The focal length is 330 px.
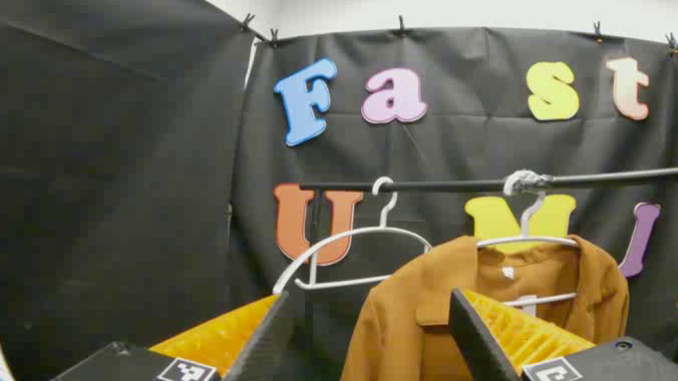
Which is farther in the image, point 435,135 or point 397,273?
point 435,135

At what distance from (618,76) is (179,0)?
152.1 centimetres

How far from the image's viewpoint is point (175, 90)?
89.7 centimetres

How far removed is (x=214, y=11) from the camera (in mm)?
998

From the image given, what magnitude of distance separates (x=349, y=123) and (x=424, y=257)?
73.8cm

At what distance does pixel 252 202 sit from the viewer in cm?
105.8

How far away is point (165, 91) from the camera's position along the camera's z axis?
2.863 ft

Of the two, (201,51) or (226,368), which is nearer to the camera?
(226,368)

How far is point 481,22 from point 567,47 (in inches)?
12.80

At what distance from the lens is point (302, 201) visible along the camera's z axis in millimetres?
1007

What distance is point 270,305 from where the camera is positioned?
0.135 m

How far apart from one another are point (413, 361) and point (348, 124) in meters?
0.825

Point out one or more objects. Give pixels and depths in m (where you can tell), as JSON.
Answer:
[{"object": "empty white hanger", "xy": [347, 255]}, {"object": "brown shirt", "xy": [397, 370], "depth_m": 0.295}, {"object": "black rail", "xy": [640, 175], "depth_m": 0.221}]

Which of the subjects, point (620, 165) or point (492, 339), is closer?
point (492, 339)

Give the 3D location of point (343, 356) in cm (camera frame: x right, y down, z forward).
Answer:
(-0.1, 60.4, 90.2)

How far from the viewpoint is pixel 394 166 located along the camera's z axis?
911 millimetres

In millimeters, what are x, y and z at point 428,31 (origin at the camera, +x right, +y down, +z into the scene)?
(299, -615, 942)

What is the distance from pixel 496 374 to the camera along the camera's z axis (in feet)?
0.256
